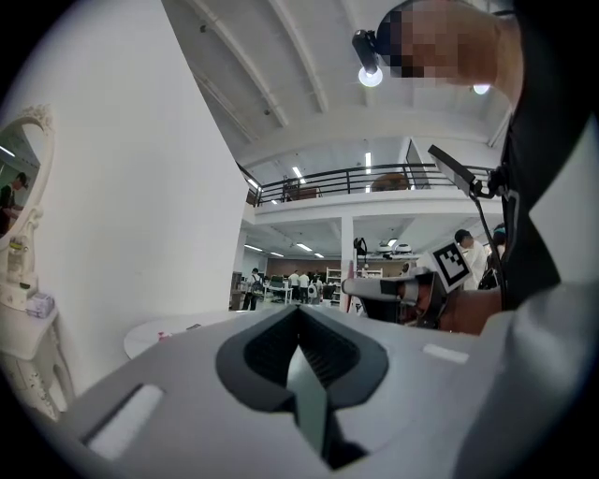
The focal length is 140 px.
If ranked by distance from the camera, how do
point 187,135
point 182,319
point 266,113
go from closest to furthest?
point 182,319 < point 187,135 < point 266,113

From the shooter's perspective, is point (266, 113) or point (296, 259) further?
point (296, 259)

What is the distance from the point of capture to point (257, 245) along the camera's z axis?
5434 mm

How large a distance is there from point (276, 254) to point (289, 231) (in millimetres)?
1635

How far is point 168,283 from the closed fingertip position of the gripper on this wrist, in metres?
1.053

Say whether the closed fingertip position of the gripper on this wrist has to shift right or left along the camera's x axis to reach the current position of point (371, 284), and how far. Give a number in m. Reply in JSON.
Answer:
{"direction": "right", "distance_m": 0.097}

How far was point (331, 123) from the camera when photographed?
3.715 m

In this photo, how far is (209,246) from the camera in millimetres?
1026

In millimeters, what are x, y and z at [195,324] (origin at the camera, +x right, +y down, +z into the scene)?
(-635, 531, 687)

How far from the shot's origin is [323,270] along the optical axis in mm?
5986

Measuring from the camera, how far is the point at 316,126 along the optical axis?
3.893 metres

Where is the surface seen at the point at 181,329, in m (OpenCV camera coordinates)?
(-0.639, 0.501, 0.565)

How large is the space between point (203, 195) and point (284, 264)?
17.822 feet

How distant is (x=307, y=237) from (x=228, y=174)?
4.030 m

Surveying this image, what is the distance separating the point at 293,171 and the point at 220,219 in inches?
247.12

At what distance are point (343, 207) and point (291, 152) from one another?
2861 millimetres

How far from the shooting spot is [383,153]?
190.51 inches

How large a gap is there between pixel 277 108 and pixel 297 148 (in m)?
1.587

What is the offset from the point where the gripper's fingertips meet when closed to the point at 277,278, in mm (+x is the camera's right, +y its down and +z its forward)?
(-920, 1748, 6170)

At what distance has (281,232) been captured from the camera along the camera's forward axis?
188.50 inches

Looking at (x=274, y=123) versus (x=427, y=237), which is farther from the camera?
(x=274, y=123)

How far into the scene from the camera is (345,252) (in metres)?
2.561

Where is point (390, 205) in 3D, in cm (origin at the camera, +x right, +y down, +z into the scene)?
(181.9, -65.8, 243.2)

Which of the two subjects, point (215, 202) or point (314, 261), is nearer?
point (215, 202)

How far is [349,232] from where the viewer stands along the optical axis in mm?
2627

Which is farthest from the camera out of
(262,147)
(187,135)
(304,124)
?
(262,147)

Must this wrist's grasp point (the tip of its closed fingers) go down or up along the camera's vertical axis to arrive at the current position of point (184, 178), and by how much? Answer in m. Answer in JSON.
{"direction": "up", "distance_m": 0.492}
